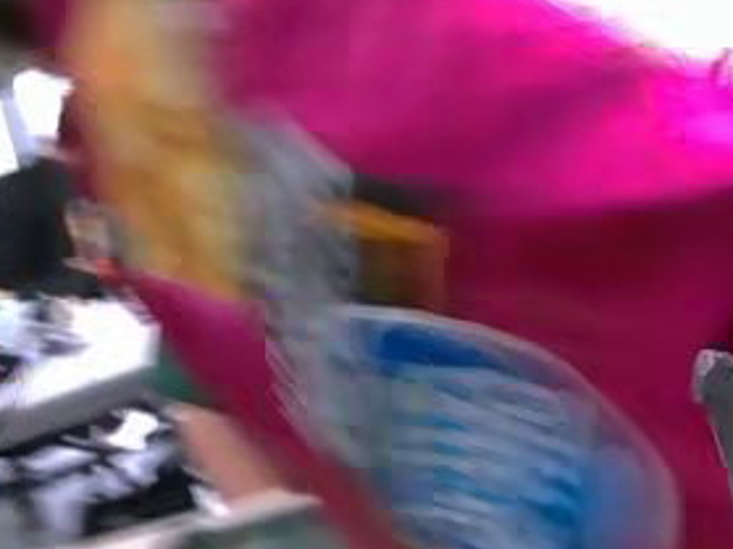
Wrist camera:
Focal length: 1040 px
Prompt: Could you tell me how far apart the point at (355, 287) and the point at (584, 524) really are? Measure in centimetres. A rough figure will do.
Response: Estimated: 5 centimetres.

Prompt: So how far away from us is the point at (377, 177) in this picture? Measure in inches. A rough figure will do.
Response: Its depth is about 6 inches.

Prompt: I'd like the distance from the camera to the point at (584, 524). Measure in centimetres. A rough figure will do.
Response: Depth: 15 centimetres.

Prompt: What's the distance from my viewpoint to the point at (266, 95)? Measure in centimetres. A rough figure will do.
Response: Its depth is about 17 centimetres.

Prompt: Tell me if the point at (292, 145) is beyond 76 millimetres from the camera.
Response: Yes.

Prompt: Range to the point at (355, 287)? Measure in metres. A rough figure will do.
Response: 0.17 metres, roughly.

